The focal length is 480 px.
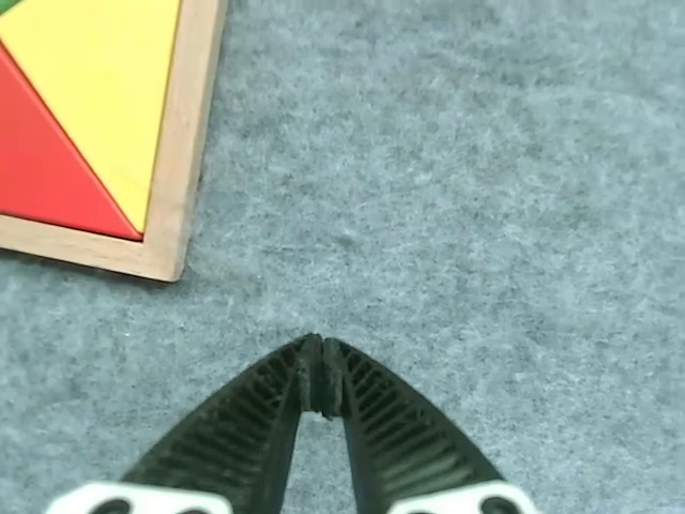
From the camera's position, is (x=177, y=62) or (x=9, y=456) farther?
(x=9, y=456)

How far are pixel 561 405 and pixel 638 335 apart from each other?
0.110 feet

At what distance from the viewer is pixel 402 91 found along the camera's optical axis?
0.480 feet

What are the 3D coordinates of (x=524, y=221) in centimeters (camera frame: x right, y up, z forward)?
(5.3, 1.1, 15.2)

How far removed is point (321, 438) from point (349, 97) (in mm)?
110

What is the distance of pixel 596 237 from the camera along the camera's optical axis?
5.99 inches

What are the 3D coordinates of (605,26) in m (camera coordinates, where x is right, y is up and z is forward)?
(0.075, 0.069, 0.145)

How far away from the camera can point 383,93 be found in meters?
0.146

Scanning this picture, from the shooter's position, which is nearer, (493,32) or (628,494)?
(493,32)

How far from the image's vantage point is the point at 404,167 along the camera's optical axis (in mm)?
149

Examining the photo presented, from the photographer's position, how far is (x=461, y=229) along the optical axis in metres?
0.152

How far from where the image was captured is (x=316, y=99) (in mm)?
146

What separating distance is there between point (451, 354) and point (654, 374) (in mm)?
67

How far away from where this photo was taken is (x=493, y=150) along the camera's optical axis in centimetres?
14.9

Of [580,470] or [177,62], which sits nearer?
[177,62]

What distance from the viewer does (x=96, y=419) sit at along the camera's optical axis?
0.514 feet

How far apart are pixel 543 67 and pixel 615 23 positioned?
0.025 metres

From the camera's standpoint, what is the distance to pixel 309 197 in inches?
5.89

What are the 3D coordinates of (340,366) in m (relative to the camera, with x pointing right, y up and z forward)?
(-0.003, -0.026, 0.115)

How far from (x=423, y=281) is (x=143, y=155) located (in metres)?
0.092

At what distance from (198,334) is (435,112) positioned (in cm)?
10.1
